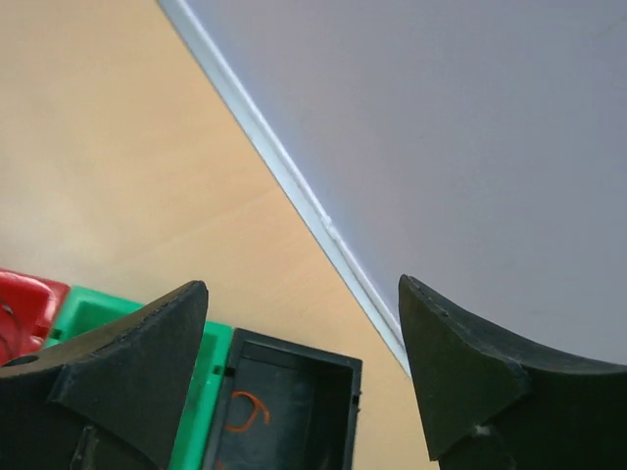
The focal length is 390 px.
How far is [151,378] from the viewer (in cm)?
9.9

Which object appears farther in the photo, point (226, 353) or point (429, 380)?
point (226, 353)

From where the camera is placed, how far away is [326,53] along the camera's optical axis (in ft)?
1.222

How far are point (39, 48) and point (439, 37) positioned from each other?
0.407 metres

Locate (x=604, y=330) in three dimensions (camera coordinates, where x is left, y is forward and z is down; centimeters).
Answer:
(-20.8, 27.4, 6.6)

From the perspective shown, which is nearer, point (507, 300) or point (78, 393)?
point (78, 393)

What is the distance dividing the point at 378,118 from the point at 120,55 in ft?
1.036

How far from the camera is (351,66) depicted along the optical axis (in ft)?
1.165

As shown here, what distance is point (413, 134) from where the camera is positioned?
1.094ft

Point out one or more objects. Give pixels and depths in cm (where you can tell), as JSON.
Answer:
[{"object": "orange wire", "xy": [252, 409]}, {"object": "black bin", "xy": [294, 391], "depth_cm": 38.4}]

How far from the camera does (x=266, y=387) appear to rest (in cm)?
37.6

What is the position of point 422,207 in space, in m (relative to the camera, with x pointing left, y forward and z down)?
(-0.099, 0.359, -0.028)

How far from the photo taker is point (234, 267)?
16.16 inches

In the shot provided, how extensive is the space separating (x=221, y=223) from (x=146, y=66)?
0.215 m

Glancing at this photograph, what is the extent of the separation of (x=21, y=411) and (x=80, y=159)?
1.286 feet

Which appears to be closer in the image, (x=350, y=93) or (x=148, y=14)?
(x=350, y=93)

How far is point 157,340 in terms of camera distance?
10.3cm

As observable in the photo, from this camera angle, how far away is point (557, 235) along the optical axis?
27.3 centimetres
